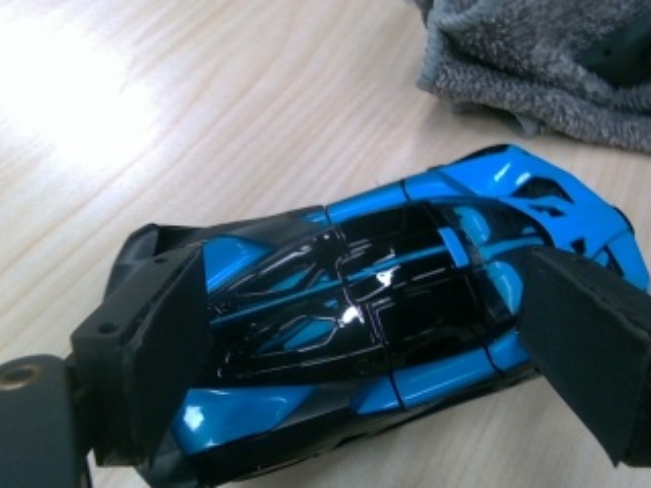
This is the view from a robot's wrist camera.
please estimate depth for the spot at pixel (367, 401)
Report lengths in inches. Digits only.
4.2
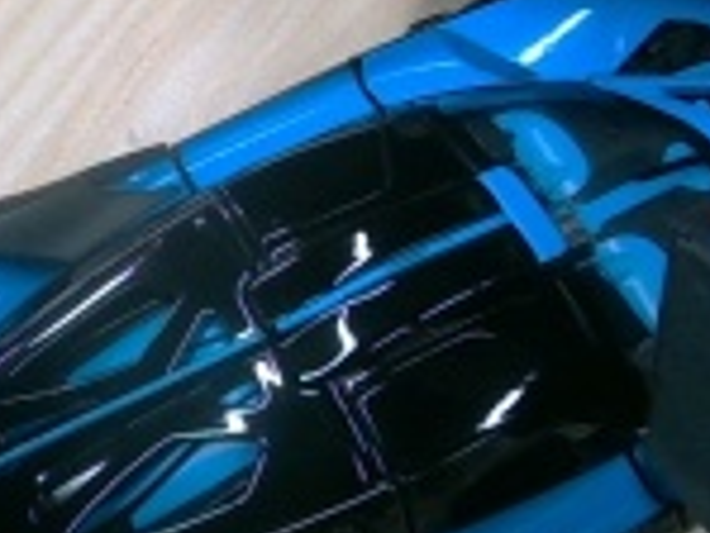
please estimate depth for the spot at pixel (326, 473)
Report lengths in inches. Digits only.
3.5
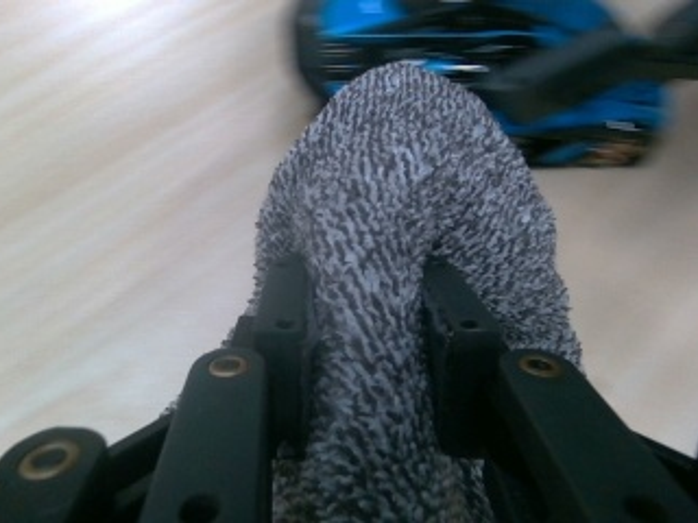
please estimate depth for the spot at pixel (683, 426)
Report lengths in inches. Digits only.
6.5
